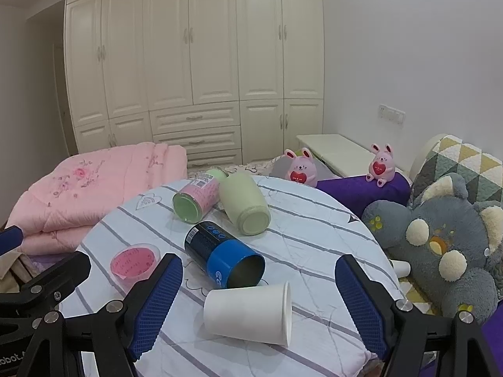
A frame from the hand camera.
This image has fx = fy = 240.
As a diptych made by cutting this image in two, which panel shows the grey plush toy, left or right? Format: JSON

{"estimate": "right"}

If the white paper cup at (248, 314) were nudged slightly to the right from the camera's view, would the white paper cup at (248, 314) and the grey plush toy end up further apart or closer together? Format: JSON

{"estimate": "closer together"}

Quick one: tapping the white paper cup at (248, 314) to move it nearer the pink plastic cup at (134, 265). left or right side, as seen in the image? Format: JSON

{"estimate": "right"}

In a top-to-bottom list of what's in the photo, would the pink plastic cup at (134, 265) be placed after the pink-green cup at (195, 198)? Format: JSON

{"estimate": "yes"}

